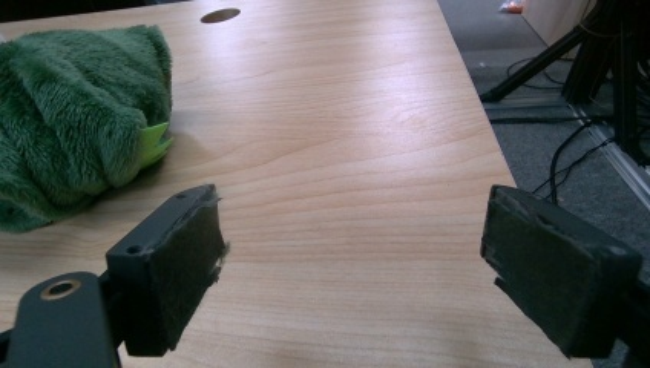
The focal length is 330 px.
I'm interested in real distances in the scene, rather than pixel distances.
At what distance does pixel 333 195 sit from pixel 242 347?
7.9 cm

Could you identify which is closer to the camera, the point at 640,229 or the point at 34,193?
the point at 34,193

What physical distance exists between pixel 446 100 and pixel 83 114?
0.648 feet

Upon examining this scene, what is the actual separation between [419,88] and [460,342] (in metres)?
0.17

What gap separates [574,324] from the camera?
6.5cm

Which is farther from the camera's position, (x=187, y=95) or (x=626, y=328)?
(x=187, y=95)

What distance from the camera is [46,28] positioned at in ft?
1.56

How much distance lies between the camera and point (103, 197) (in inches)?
7.48

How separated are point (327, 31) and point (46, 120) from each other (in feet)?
0.80

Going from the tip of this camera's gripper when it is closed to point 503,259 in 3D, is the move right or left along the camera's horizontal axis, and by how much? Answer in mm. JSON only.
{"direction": "right", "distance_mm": 37}

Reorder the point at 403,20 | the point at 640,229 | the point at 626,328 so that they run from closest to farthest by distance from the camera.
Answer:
1. the point at 626,328
2. the point at 403,20
3. the point at 640,229

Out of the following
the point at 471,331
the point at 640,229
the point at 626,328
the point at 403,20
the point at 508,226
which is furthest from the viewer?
the point at 640,229

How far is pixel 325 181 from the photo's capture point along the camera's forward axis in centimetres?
17.4

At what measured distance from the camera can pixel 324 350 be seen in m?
0.12

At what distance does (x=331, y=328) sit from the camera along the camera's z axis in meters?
0.12

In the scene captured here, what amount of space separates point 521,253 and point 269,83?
0.735ft

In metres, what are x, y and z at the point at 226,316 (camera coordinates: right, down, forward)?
(-0.038, 0.051, 0.129)

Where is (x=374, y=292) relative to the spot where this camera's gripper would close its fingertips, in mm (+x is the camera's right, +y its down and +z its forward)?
(11, 33, 16)

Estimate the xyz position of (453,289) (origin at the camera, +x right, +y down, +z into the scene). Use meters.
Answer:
(0.049, 0.039, 0.124)

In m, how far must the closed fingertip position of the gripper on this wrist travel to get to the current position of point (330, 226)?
0.04

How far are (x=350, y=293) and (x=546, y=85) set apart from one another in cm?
141.6

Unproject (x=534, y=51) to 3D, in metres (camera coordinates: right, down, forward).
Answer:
(0.892, -0.565, 1.397)

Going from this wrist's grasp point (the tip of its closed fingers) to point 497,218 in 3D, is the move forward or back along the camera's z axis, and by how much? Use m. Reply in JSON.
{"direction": "back", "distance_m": 0.026}

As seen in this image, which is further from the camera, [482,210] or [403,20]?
[403,20]

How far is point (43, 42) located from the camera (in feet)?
0.55

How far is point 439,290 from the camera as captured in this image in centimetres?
12.5

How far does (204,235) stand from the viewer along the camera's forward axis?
0.09 meters
